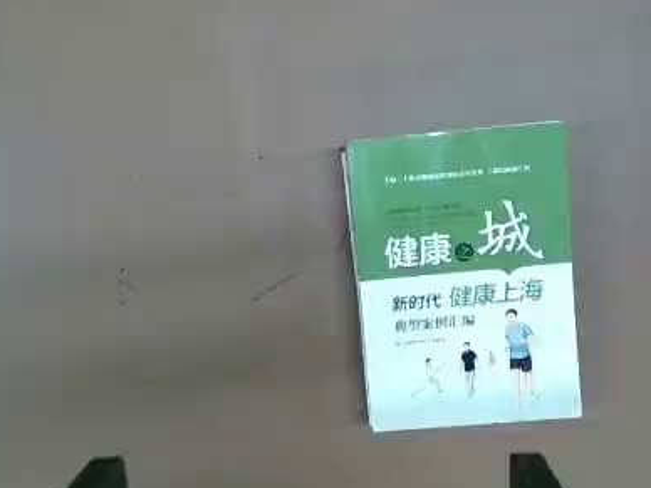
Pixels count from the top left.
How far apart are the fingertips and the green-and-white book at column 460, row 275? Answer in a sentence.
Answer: Measured from the fingertips, the green-and-white book at column 460, row 275 is 37.7 centimetres away.
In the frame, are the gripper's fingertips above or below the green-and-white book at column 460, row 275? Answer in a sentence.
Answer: In the frame, the gripper's fingertips are below the green-and-white book at column 460, row 275.
